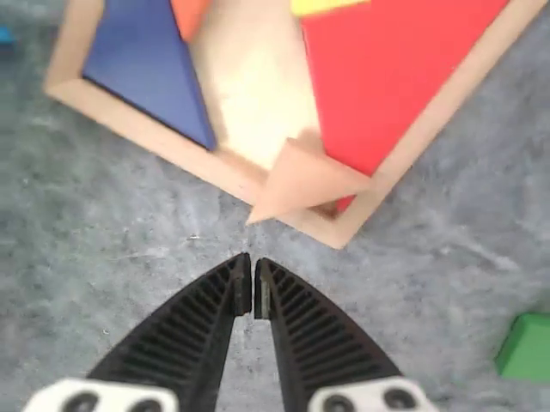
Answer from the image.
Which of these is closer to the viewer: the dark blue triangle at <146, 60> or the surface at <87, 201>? the dark blue triangle at <146, 60>
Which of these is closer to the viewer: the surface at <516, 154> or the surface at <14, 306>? the surface at <516, 154>
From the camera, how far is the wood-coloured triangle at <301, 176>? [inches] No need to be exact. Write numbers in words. five inches
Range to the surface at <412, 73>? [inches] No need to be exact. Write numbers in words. five inches
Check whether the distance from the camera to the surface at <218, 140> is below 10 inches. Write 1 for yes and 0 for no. 1
